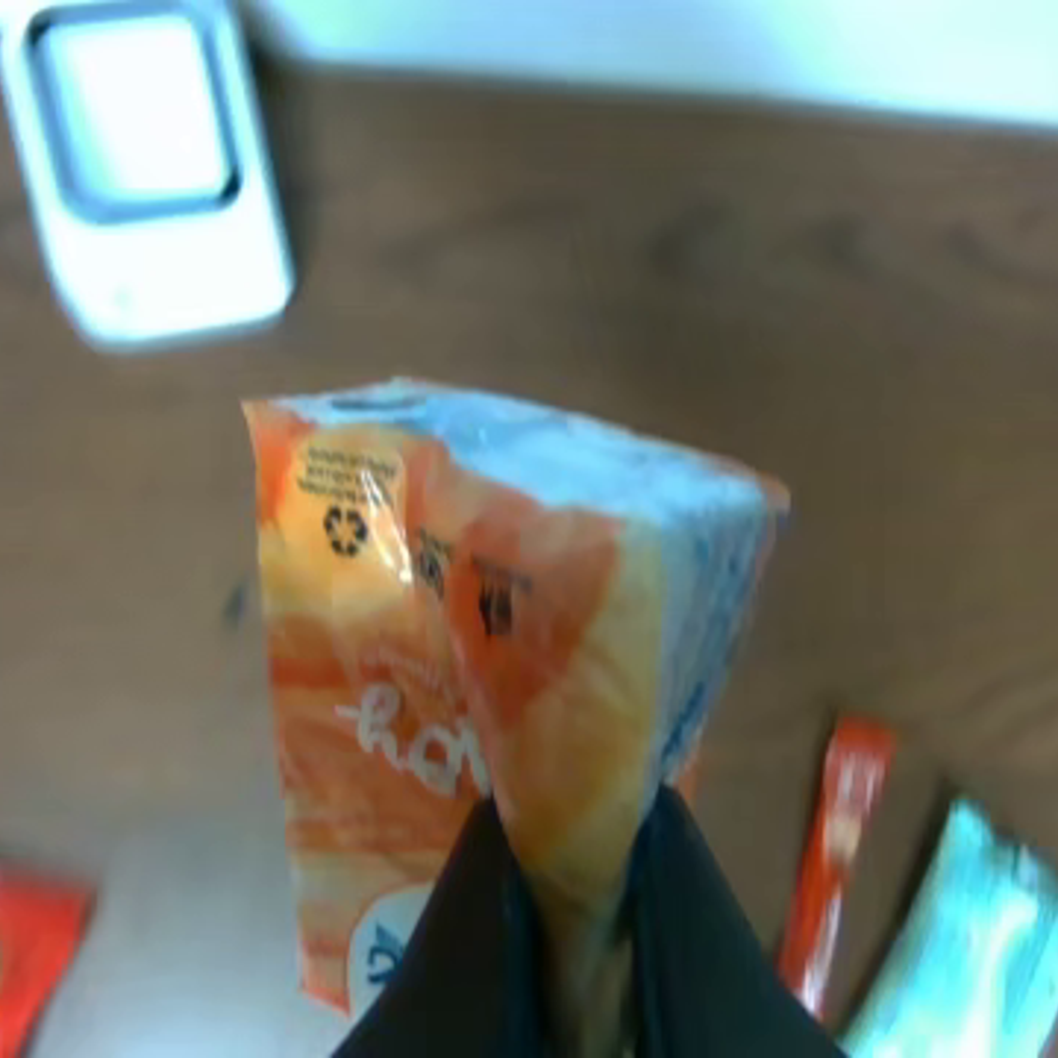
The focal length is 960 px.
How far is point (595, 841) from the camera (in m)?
0.078
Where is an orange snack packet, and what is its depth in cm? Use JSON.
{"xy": [512, 548], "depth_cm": 7.9}
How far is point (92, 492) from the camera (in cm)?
42.3
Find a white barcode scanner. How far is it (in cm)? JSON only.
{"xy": [133, 107], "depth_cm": 38.5}
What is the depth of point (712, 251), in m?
0.497
